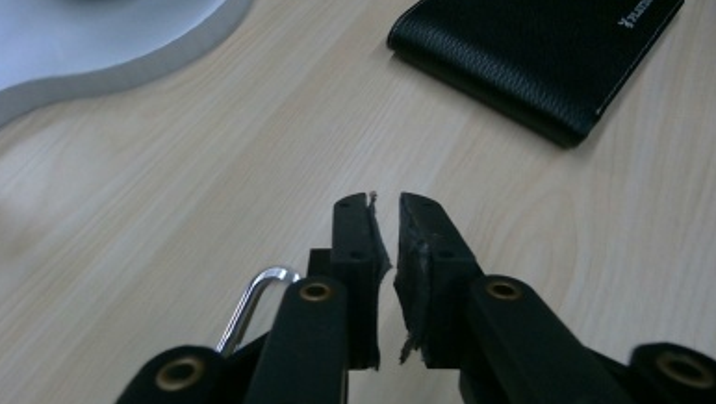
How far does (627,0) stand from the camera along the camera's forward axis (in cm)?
19.6

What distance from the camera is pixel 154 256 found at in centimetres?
16.0

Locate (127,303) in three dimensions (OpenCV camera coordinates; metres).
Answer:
(-0.088, 0.038, 0.151)

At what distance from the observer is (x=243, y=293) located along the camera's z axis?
0.15 m

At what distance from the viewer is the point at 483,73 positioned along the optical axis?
0.585ft

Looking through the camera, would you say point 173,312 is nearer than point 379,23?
Yes

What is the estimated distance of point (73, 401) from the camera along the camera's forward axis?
13.6 cm

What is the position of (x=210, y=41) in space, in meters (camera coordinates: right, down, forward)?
(-0.078, -0.085, 0.211)

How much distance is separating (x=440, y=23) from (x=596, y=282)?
0.434 feet

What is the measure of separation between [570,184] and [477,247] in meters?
0.05

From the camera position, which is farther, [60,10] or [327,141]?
[60,10]

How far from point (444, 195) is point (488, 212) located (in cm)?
1.9

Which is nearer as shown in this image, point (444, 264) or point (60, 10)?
point (444, 264)

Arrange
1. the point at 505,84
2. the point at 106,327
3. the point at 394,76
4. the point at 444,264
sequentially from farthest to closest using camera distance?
the point at 394,76, the point at 505,84, the point at 106,327, the point at 444,264

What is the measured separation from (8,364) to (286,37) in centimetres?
18.6

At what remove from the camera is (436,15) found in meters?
0.19

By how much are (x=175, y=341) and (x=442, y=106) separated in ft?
0.49

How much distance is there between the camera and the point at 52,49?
202 millimetres

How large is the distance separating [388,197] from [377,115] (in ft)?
0.14

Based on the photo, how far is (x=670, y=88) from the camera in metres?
0.19

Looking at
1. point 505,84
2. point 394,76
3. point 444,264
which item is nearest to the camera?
point 444,264

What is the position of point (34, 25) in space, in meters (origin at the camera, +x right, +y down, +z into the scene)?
(-0.174, -0.095, 0.212)

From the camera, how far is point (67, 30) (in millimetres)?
208
